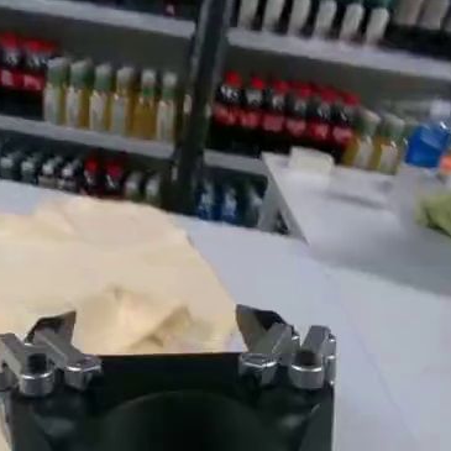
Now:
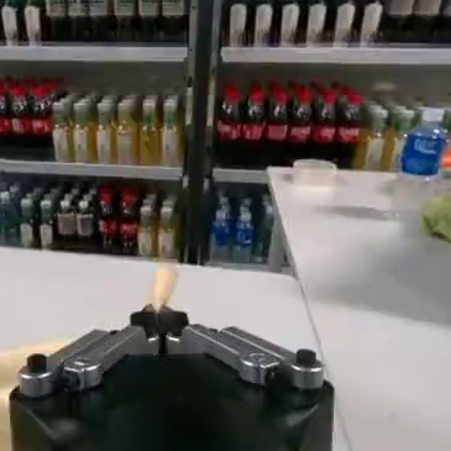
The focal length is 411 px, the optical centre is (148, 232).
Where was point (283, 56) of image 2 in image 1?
[288, 46]
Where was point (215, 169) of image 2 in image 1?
[206, 153]
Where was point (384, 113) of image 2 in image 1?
[377, 118]
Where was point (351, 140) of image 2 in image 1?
[343, 141]
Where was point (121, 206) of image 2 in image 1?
[106, 179]
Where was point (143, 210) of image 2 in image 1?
[128, 185]
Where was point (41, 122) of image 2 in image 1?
[33, 79]
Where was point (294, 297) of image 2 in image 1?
[302, 258]
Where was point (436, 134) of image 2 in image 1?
[444, 129]
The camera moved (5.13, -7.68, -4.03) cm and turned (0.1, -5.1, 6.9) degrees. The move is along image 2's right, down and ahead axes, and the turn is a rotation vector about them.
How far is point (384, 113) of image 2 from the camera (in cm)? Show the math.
Same point in image 1: (377, 118)
Lens distortion: small
Corrected for the turn = (377, 118) rotated by (-0.1, 5.1, -6.9) degrees = (411, 82)
Shift in y = 82 - 113 = -31 px
Pixels from centre = 82 - 232 = -150 px
Depth = (focal length · move down - pixels from centre · move ahead) / shift = (411 · (-7.68) - (-150) · (-4.03)) / (-31) = (-3156.48 - 604.5) / (-31) = -3760.98 / (-31) = 121.3 cm
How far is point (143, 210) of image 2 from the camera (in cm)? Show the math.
Same point in image 1: (128, 185)
Lens distortion: small
Corrected for the turn = (128, 185) rotated by (-0.1, 5.1, -6.9) degrees = (159, 186)
Shift in y = 186 - 210 = -24 px
Pixels from centre = 186 - 232 = -46 px
Depth = (focal length · move down - pixels from centre · move ahead) / shift = (411 · (-7.68) - (-46) · (-4.03)) / (-24) = (-3156.48 - 185.38) / (-24) = -3341.86 / (-24) = 139.2 cm
